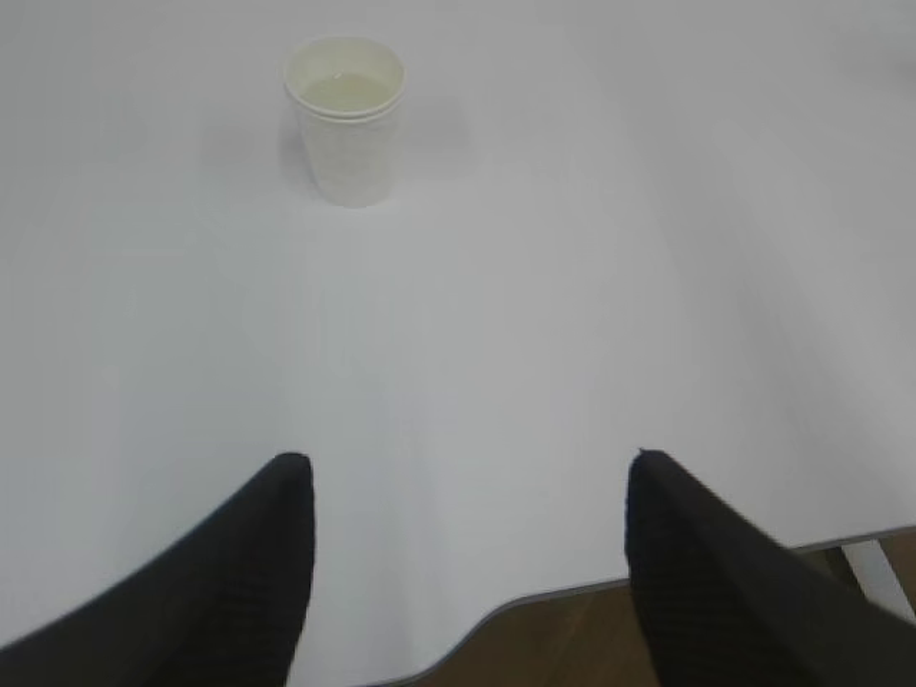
quick check: the paper cup left or right of the tool tip Answer: left
With 56 centimetres more along my pointing direction, would I still be short of the paper cup? Answer: Nope.
How much up or down, in end-effector terms, separates the jaws' aim from the paper cup in centimeters? Answer: up 3.6
